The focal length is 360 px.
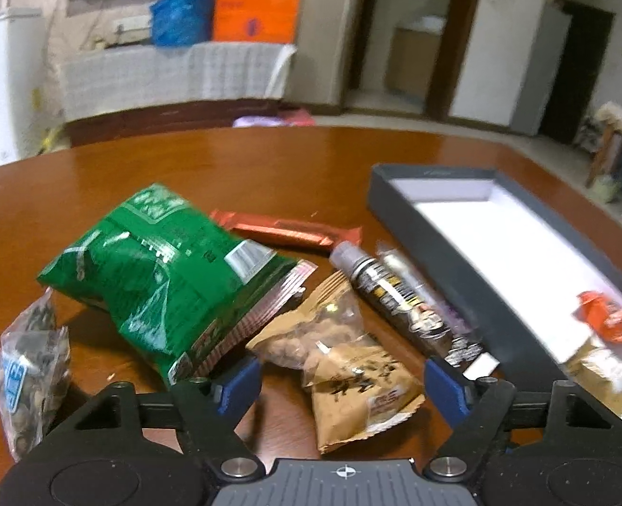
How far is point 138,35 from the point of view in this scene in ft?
5.315

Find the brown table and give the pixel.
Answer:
[291, 166]

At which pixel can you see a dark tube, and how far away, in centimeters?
[400,303], 21.0 centimeters

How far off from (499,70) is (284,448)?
3.307 meters

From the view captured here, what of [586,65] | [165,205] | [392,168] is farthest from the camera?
[586,65]

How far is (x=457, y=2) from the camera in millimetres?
2153

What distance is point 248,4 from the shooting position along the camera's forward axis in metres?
1.423

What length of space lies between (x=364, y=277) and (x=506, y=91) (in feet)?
10.873

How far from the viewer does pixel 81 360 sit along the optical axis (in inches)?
6.71

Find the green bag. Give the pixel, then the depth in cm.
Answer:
[162, 275], 14.8 cm

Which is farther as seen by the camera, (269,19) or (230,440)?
(269,19)

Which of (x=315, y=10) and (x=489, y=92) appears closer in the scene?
(x=315, y=10)

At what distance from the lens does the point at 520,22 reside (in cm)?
220.0

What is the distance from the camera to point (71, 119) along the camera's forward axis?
4.708 ft

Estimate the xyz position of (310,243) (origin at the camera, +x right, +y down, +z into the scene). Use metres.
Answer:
(-0.001, -0.007, 0.269)

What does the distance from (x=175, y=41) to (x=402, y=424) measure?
182.5cm

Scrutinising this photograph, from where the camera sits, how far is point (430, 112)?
2.762 metres

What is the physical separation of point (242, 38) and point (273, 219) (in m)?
1.690

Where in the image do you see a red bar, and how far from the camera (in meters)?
(286, 230), 0.272 meters

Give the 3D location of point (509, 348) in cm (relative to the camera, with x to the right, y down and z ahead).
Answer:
(11.3, 5.4, 17.5)

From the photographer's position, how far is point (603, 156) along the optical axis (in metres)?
1.899
